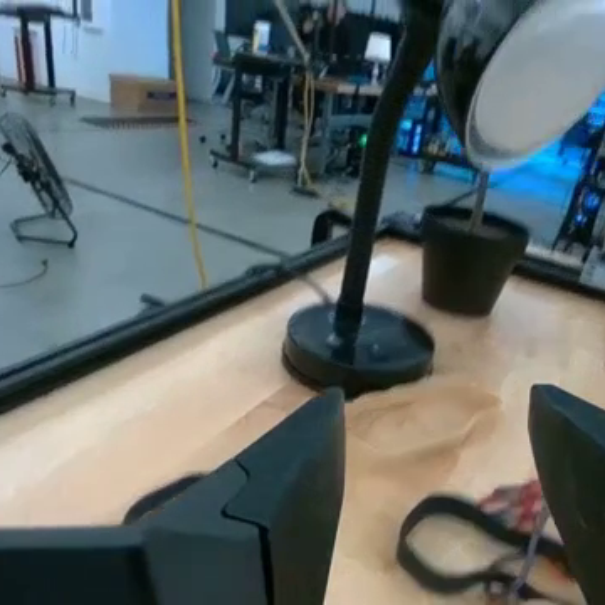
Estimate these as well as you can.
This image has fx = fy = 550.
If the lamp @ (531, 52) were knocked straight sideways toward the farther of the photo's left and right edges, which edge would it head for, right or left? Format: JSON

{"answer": "left"}

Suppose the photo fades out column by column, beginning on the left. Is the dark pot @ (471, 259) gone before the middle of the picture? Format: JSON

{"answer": "no"}

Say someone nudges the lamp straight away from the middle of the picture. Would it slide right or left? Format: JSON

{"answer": "right"}

